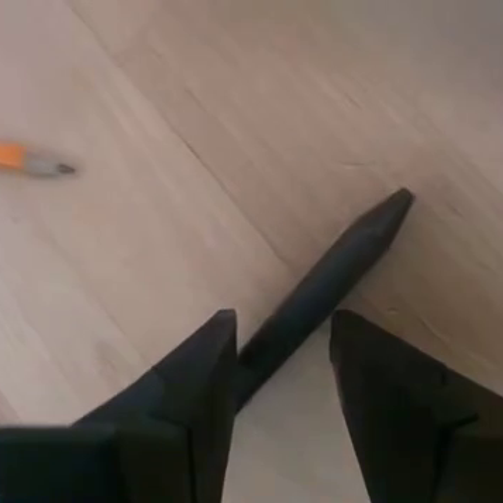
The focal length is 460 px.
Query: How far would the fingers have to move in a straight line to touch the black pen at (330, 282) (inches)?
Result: 0.7
